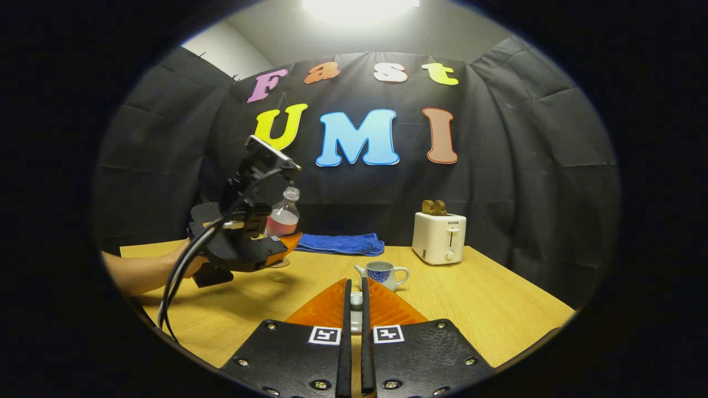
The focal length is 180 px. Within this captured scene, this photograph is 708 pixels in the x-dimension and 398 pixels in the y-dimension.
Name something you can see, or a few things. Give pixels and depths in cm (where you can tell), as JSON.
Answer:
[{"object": "coaster", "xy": [282, 264]}, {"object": "folded blue cloth", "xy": [340, 242], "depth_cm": 63.6}, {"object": "small white teapot lid", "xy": [357, 303]}, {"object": "white toaster", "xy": [440, 238], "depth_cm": 45.6}, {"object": "wooden table", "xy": [498, 304]}, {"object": "bottle", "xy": [283, 216]}]

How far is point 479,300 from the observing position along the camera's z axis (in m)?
0.239

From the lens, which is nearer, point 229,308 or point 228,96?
point 229,308

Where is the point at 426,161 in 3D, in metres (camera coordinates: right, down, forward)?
(0.306, -0.201, 0.692)

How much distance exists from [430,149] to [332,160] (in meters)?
0.428

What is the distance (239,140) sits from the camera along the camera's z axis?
77.9cm

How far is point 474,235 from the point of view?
657 millimetres

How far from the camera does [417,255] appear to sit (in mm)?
592

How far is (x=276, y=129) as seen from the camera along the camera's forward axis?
0.768 metres

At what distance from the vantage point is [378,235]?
0.726 meters

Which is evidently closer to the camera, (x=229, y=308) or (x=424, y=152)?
(x=229, y=308)

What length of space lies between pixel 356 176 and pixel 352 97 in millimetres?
468

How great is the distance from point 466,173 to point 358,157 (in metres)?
0.488

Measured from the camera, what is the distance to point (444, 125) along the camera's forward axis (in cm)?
67.9

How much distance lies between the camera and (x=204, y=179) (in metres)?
0.728

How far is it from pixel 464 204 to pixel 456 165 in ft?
0.655

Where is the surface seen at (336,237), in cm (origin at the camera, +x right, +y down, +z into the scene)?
(-7.6, 16.2, 71.4)

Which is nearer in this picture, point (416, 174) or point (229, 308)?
point (229, 308)
